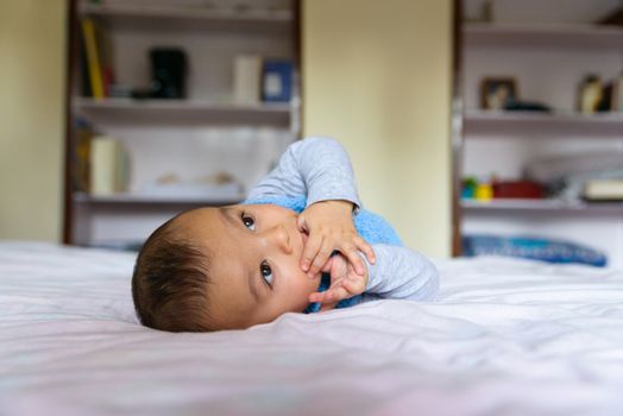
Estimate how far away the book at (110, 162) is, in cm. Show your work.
Edges: (109, 136), (109, 195)
Actual size ≈ 28.2 cm
Apparent size = 195 - 136 = 59 px
Focal length ≈ 510 px
Distance from the camera = focal length × actual size / apparent size = 510 × 28.2 / 59 = 243.8 cm
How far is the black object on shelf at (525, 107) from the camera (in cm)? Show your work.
Edges: (504, 106), (551, 107)
Actual size ≈ 23.6 cm
Apparent size = √((551 - 504)² + (107 - 106)²) = 47 px
Distance from the camera = focal length × actual size / apparent size = 510 × 23.6 / 47 = 256.1 cm
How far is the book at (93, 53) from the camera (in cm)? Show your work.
Edges: (86, 17), (99, 99)
Actual size ≈ 39.7 cm
Apparent size = √((99 - 86)² + (99 - 17)²) = 83 px
Distance from the camera = focal length × actual size / apparent size = 510 × 39.7 / 83 = 243.9 cm
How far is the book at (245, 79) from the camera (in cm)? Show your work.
Edges: (248, 54), (245, 104)
Actual size ≈ 25.0 cm
Apparent size = √((248 - 245)² + (104 - 54)²) = 50 px
Distance from the camera = focal length × actual size / apparent size = 510 × 25.0 / 50 = 255.0 cm
